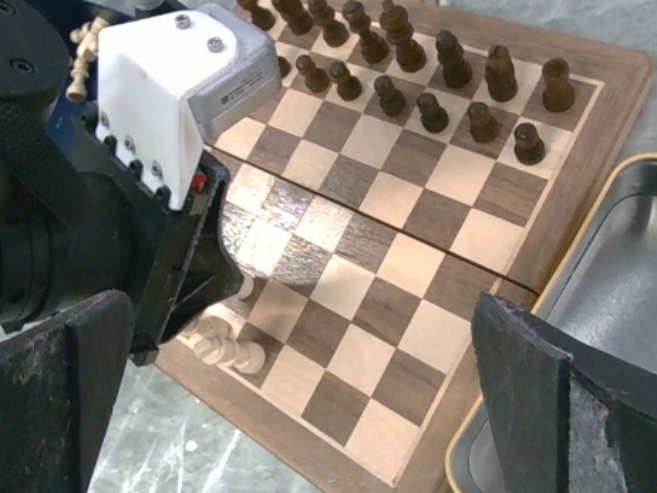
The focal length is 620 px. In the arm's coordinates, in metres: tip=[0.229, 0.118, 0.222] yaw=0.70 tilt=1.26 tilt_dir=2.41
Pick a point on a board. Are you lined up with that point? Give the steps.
Board: pixel (390, 220)
Where the gripper would land if it went straight down: (460, 393)
Error right in the image ≈ -0.033 m
Error up in the image ≈ 0.099 m
Image right, in the arm's axes = (cos(yaw), sin(yaw)) = (cos(0.70), sin(0.70)) = (0.765, 0.644)
Image up, in the arm's axes = (-sin(yaw), cos(yaw)) = (-0.644, 0.765)
Move = error right × image right + error up × image up = -0.033 × (0.765, 0.644) + 0.099 × (-0.644, 0.765) = (-0.089, 0.054) m
Target = tip + move = (0.229, 0.118) + (-0.089, 0.054) = (0.140, 0.172) m
Distance to move = √((-0.089)² + 0.054²) = 0.104 m
Lined up (within 0.02 m)? 0.104 ≥ 0.02, so no
